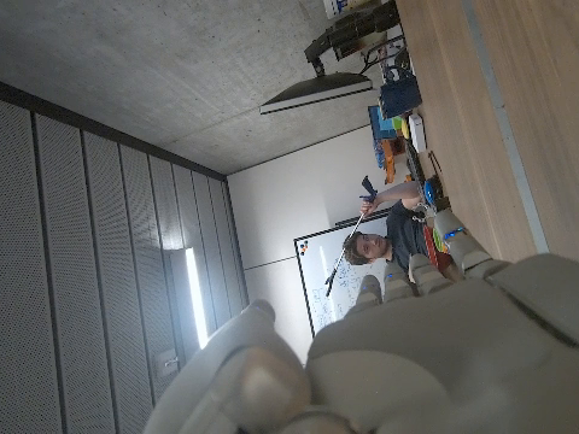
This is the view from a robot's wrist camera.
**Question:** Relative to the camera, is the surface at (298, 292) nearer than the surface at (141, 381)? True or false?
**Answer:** false

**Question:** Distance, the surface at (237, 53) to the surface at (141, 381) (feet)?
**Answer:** 5.4 feet

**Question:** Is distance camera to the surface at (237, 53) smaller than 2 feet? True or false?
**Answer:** false

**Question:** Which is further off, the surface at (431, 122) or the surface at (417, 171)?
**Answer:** the surface at (417, 171)

